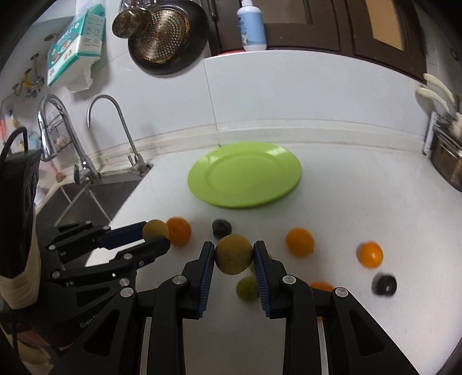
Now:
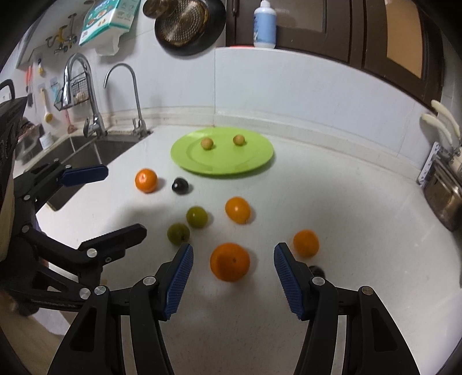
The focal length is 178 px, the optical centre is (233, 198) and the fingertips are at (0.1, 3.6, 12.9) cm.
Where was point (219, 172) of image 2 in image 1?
[255, 201]
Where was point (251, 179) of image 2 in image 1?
[291, 199]
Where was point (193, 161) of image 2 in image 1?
[219, 192]
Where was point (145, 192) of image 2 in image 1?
[181, 245]
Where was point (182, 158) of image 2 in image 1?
[206, 191]
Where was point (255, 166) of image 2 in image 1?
[290, 184]
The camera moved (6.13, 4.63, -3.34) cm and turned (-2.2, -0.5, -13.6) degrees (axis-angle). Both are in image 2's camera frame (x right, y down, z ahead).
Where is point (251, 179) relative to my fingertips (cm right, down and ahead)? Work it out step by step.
Same point in image 1: (291, 199)
Lens distortion: small
With the camera's turn undone = (291, 199) rotated by (2.2, 0.5, 13.6) degrees = (292, 206)
Disparity in x = 292 - 251 = 41 px
Pixels from centre = 292 - 233 = 59 px
Depth = (focal length * move right - pixels from centre * move ahead) / disparity = (178 * 6.13 - 59 * (-3.34)) / 41 = (1091.14 - (-197.06)) / 41 = 1288.2 / 41 = 31.4 cm
Right of the camera = (x - centre x) * depth / focal length = (251 - 233) * 31.4 / 178 = 3.2 cm
Down from the camera = (y - centre y) * depth / focal length = (179 - 198) * 31.4 / 178 = -3.4 cm
From the fingertips = (right, down, depth) - fingertips = (3.2, -3.4, 31.4) - (0.1, 3.6, 12.9) = (3.1, -7.0, 18.5) cm
Between the fingers? no
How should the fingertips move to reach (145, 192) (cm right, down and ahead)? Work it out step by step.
Same point in image 1: (181, 245)
Lens distortion: too large to triangulate
Estimated depth ≈ 26.9 cm
Right of the camera ≈ -14.4 cm
Down from the camera ≈ -1.0 cm
From the fingertips = (right, down, depth) - fingertips = (-14.4, -1.0, 26.9) - (0.1, 3.6, 12.9) = (-14.5, -4.6, 14.0) cm
Between the fingers? no
